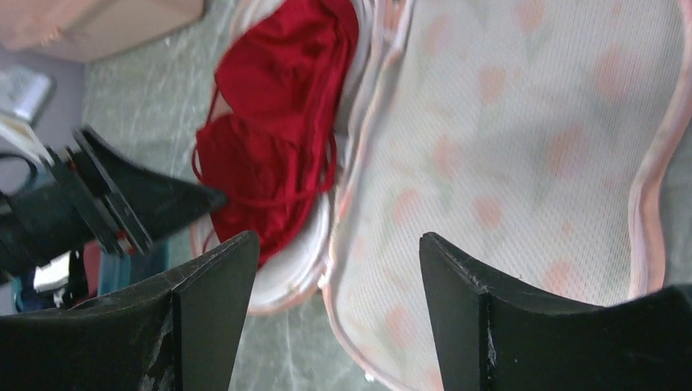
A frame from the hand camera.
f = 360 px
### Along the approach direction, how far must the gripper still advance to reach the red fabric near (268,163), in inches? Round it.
5 inches

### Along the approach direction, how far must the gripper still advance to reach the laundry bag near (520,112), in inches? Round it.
4 inches

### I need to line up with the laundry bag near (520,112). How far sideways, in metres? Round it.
right: 0.11 metres

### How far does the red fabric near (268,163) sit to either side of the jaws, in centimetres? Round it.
left: 7 centimetres

